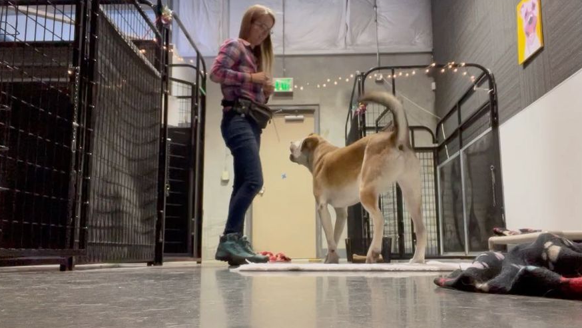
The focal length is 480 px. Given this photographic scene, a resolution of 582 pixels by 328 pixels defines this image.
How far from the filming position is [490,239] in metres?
2.83

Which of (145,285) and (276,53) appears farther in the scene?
(276,53)

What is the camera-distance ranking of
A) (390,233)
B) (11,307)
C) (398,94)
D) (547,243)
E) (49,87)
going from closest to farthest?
1. (11,307)
2. (547,243)
3. (49,87)
4. (390,233)
5. (398,94)

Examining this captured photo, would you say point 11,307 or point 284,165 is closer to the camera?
point 11,307

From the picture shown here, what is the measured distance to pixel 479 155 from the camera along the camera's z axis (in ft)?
13.6

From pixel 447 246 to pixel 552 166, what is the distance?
7.13 ft

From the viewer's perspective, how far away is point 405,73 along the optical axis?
694cm

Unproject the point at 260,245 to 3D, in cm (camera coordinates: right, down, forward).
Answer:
(-45, 118, 699)

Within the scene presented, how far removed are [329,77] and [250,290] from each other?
6184 mm

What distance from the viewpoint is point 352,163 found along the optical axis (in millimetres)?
3241

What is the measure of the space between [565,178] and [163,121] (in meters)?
2.78

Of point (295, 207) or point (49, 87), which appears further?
point (295, 207)

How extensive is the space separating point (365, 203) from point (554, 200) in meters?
1.18

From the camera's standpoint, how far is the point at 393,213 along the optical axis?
4.91m

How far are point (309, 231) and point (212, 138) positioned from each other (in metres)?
2.02

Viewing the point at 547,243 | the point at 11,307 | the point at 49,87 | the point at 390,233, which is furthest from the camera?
the point at 390,233

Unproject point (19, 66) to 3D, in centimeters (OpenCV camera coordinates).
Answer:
(-138, -50, 248)

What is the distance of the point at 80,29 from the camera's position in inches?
102

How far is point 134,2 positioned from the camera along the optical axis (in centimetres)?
329

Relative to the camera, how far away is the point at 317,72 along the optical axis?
719 centimetres

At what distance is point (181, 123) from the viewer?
4.88m

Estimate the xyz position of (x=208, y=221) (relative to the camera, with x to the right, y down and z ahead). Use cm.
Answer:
(-119, 83, 697)

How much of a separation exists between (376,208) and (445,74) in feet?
12.5
